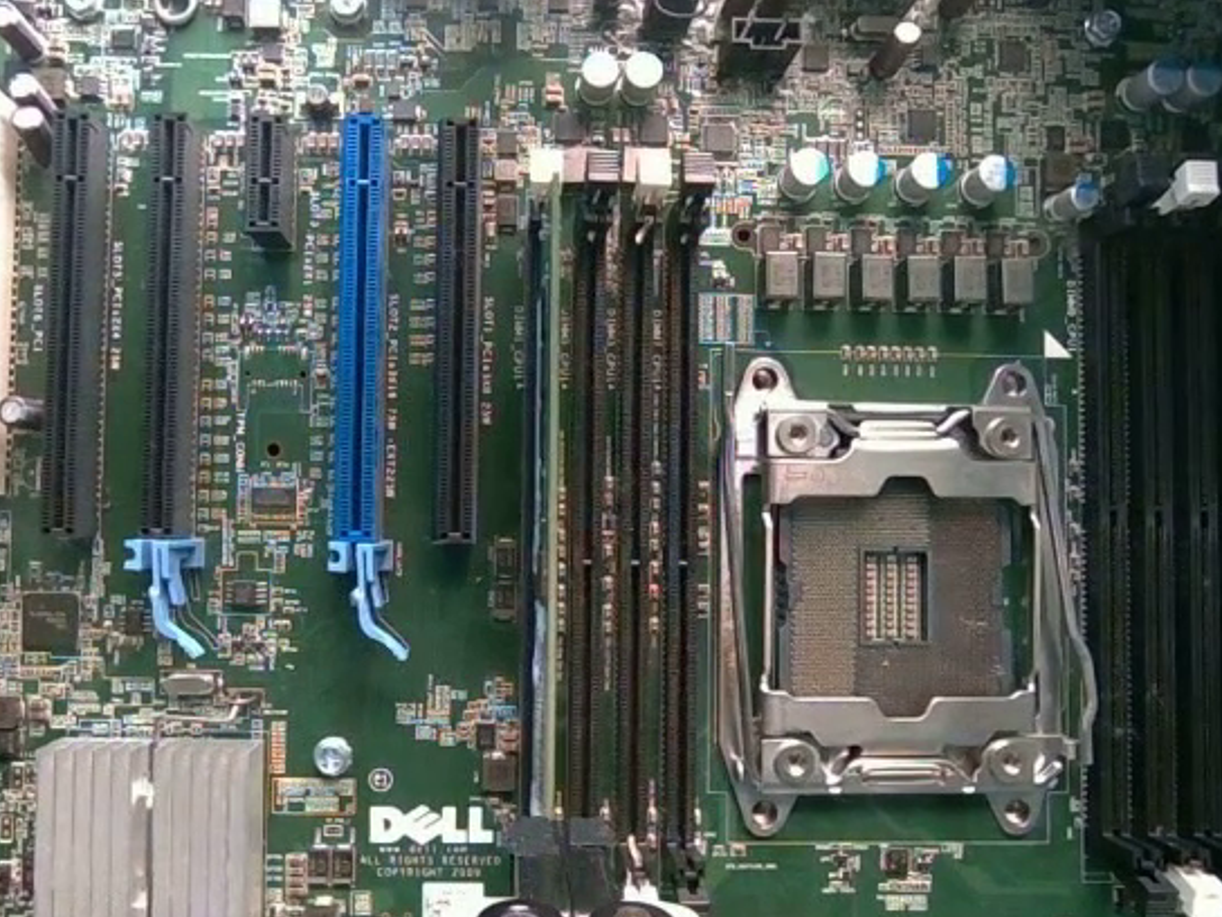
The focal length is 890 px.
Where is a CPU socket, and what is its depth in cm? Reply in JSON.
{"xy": [895, 587], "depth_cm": 19.5}
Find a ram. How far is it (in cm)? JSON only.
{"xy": [537, 497], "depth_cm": 19.1}
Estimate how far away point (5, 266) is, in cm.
19.1
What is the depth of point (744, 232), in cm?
19.9
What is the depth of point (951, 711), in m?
0.19
